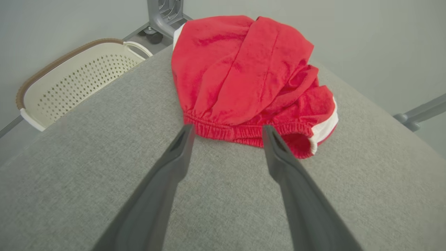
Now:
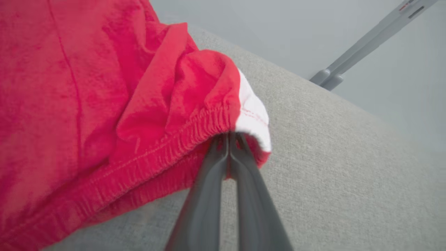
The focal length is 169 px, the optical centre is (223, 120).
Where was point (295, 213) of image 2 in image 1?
[386, 198]
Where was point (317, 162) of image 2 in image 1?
[402, 175]
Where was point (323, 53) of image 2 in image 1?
[405, 102]
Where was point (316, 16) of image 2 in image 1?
[406, 69]
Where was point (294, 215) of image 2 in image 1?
[386, 199]
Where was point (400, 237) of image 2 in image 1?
out of view
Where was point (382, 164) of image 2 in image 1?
out of view
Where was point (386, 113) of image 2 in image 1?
out of view
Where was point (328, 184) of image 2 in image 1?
[409, 192]
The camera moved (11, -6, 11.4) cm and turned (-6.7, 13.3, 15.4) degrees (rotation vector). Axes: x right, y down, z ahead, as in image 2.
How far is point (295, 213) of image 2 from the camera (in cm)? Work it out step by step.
Match in image 1: (386, 198)
Lens distortion: too large to triangulate
Estimated depth ≈ 14.4 cm
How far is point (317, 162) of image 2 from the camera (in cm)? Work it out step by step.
Match in image 1: (402, 175)
Lens distortion: too large to triangulate
Estimated depth ≈ 18.0 cm
